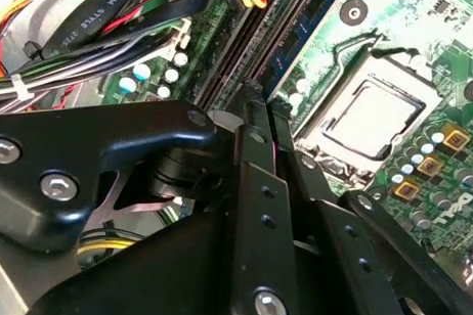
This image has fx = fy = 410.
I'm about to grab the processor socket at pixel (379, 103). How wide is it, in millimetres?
about 56 mm
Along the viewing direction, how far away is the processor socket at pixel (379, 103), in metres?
about 0.191 m
